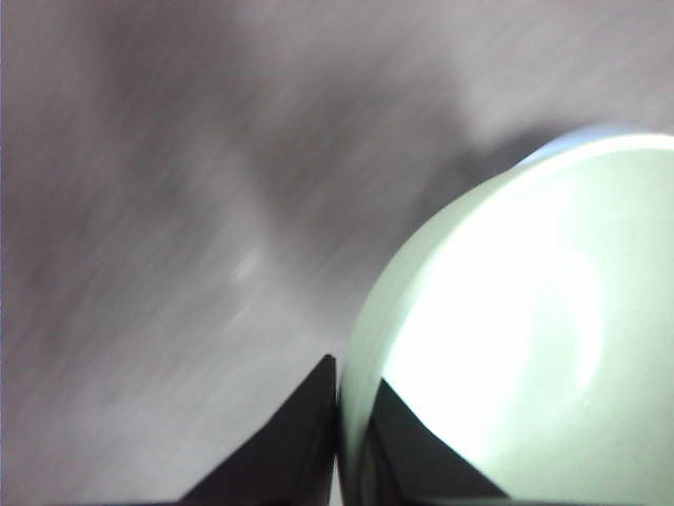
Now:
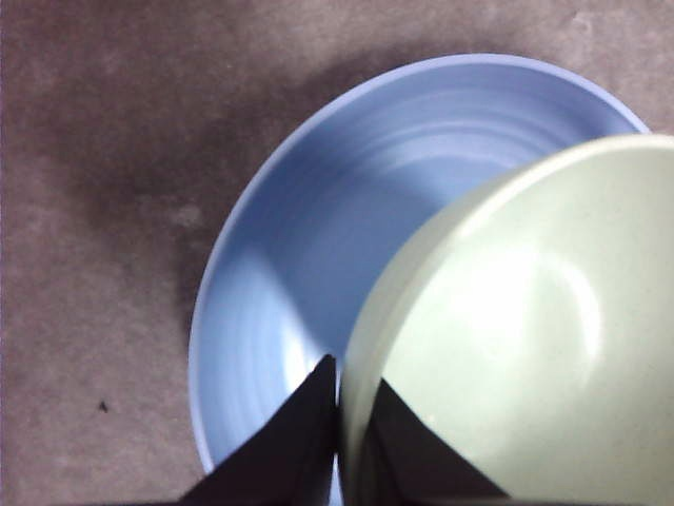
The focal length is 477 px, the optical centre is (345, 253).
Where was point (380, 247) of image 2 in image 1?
hidden
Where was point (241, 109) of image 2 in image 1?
[490, 143]
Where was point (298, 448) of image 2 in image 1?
on the gripper
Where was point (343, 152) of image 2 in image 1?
hidden
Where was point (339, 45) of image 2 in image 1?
[542, 122]
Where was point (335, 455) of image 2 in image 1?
on the gripper
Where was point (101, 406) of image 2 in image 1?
hidden
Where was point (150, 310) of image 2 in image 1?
hidden
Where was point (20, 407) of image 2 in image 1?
[353, 275]
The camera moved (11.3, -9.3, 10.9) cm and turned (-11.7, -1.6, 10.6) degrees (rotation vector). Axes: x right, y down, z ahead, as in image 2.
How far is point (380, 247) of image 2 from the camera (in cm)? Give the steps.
Match in image 1: hidden, so can't triangulate
Depth by eye: about 17.4 cm
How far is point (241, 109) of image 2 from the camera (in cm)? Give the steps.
Match in image 1: (490, 143)
Lens distortion: small
With the camera's turn undone = (490, 143) rotated by (11.7, 1.6, -10.6) degrees = (482, 3)
Parallax in x = 482 - 241 = 241 px
Pixels from centre = 482 - 345 = 137 px
Depth = (focal length * move right - pixels from centre * move ahead) / parallax = (477 * 11.3 - 137 * 10.9) / 241 = (5390.1 - 1493.3) / 241 = 3896.8 / 241 = 16.2 cm
